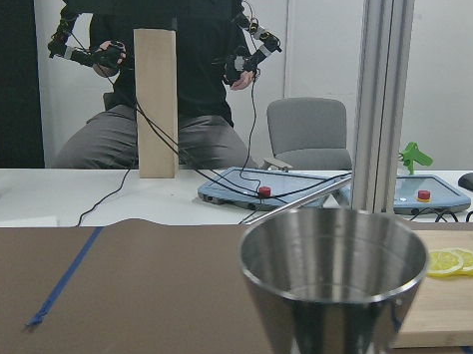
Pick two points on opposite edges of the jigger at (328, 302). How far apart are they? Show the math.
Actual size ≈ 5.7 cm
Edges: (254, 302), (411, 302)
Size in the image = 411 − 254 = 157 px
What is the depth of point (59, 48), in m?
1.32
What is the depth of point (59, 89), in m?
2.34
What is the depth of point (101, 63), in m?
1.39
